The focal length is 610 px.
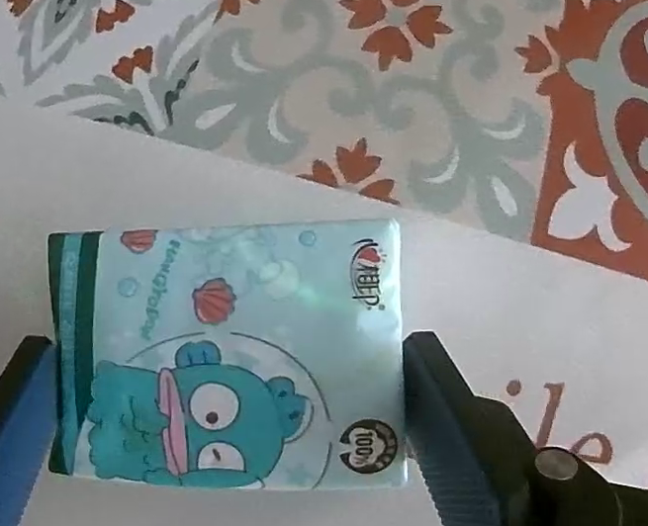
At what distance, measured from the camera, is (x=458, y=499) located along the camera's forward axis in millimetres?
89

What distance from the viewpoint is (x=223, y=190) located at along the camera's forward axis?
0.476ft

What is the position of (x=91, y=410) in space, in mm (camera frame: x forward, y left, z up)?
(109, 44, -30)

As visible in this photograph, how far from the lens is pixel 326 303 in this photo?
0.112 m

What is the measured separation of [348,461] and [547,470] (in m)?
0.039

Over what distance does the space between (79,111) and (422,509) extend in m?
0.132

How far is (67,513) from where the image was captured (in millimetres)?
133

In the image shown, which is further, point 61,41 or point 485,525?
point 61,41

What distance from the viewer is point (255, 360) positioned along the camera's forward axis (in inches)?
4.34

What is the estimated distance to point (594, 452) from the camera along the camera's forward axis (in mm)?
134

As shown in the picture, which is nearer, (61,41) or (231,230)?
(231,230)

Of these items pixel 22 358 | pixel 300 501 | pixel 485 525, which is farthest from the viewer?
pixel 300 501

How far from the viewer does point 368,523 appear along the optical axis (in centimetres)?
13.3

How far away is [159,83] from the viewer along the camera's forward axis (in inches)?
5.88

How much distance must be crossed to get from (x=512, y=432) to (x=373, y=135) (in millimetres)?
82

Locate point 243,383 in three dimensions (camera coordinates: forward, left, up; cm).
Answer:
(11.0, 1.4, -2.2)

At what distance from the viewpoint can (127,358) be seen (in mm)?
110

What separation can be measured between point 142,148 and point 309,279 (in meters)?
0.063

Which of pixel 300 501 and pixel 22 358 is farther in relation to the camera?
pixel 300 501

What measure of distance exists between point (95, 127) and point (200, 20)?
41 mm

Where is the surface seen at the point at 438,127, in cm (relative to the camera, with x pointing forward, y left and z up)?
(14.6, -2.9, 3.3)

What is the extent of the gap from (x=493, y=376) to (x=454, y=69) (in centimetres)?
7.6

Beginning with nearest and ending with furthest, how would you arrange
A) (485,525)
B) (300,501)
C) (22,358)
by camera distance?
(485,525)
(22,358)
(300,501)
